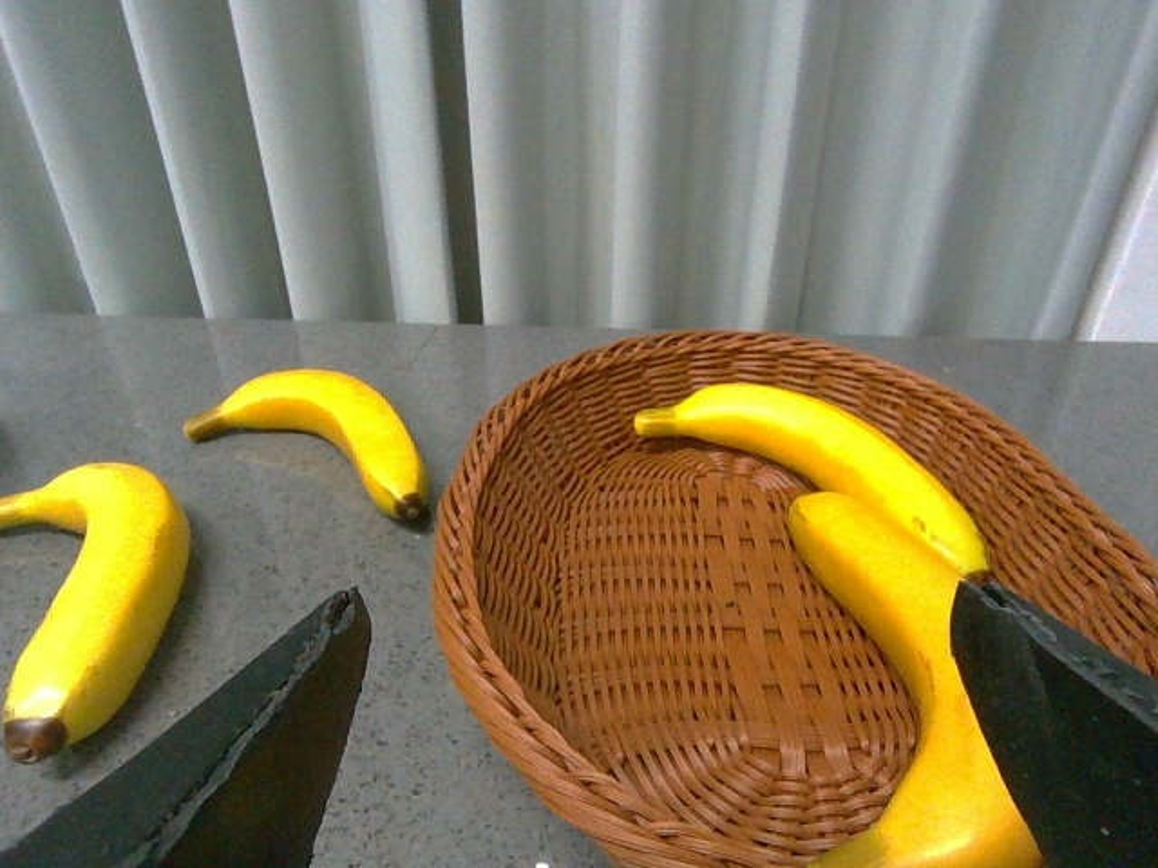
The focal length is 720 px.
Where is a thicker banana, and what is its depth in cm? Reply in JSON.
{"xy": [950, 814], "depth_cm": 18.3}
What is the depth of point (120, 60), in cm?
56.2
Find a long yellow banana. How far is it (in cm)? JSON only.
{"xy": [85, 655], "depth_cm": 25.6}
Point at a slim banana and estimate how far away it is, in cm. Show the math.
Position in the image: (793, 429)
Edge pixels: (686, 398), (971, 520)
Size in the image = sqrt((971 - 686)^2 + (520 - 398)^2) = 310 px
True size ≈ 15.7 cm
Distance = focal length * true size / size in the image = 720 * 15.7 / 310 = 36.5 cm
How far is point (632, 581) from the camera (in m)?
0.322
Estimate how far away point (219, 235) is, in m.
0.615
